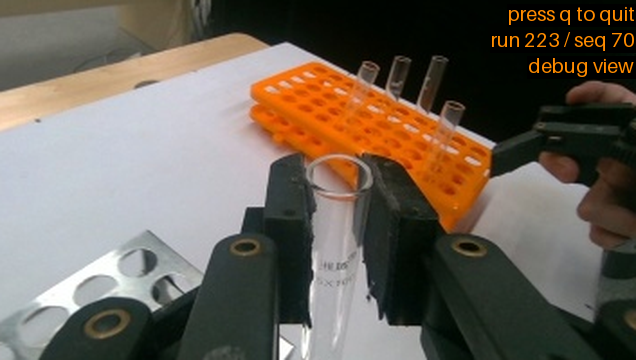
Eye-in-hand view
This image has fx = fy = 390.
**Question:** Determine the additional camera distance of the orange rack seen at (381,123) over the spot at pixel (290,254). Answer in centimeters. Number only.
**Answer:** 32.6

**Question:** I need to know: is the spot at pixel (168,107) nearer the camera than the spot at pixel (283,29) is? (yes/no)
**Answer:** yes

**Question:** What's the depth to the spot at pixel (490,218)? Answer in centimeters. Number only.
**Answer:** 40.3

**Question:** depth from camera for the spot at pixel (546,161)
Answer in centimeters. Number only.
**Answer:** 29.5

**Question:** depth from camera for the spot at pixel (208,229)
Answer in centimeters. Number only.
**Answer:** 31.1

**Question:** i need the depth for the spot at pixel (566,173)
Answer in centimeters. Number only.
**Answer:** 28.8

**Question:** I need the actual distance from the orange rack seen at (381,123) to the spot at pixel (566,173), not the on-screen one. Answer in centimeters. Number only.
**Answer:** 17.2

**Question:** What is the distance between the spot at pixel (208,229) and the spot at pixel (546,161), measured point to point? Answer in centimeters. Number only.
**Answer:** 26.2

